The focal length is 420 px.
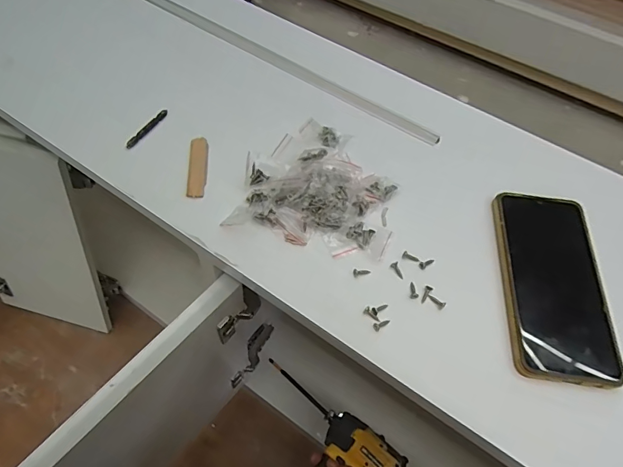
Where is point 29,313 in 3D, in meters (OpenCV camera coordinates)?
(-0.629, 0.178, 0.864)

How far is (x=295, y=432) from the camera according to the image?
2.545 feet

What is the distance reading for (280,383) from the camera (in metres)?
0.78

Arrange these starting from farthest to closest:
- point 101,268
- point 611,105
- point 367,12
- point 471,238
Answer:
point 367,12
point 611,105
point 101,268
point 471,238

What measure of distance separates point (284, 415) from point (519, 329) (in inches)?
21.64

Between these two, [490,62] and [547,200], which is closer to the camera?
[547,200]

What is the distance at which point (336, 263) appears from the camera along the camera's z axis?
377 millimetres

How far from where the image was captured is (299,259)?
0.38 m

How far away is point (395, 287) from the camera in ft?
1.22

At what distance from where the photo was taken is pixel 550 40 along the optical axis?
1.54 meters

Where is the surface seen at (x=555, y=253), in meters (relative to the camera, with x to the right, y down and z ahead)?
(0.215, 0.019, 0.399)

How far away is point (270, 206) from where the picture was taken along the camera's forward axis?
1.275ft

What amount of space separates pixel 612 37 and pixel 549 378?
153.1cm

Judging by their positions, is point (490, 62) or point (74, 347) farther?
point (490, 62)

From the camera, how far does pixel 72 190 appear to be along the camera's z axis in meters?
0.64

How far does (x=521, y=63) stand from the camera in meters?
1.60

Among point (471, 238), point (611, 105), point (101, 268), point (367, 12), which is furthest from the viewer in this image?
point (367, 12)

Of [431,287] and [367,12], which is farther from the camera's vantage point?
[367,12]

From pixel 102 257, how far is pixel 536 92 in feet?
5.17

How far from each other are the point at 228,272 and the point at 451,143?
271 millimetres

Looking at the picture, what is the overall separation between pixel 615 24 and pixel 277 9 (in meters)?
1.15

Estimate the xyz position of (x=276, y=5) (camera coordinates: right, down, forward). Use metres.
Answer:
(-0.155, -0.938, 1.766)

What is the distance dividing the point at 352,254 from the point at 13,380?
2.683 ft
